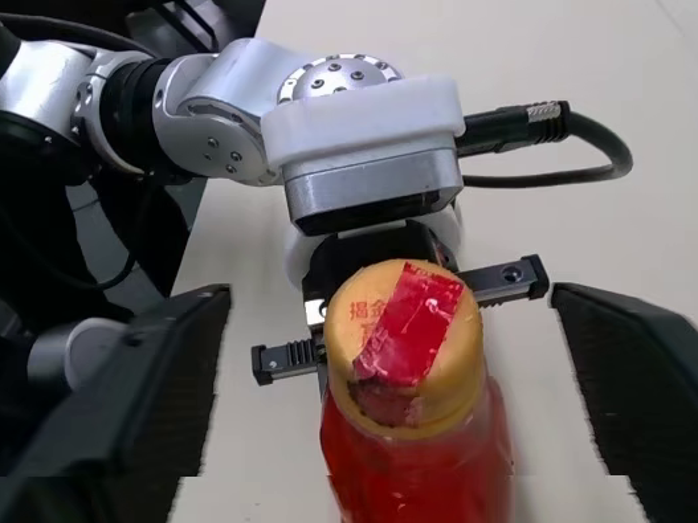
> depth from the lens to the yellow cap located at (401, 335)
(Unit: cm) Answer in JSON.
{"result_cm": 10.3}
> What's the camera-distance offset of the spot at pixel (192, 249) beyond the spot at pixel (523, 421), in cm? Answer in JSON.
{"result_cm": 10.9}
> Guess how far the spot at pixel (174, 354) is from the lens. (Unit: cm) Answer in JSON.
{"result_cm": 7.5}
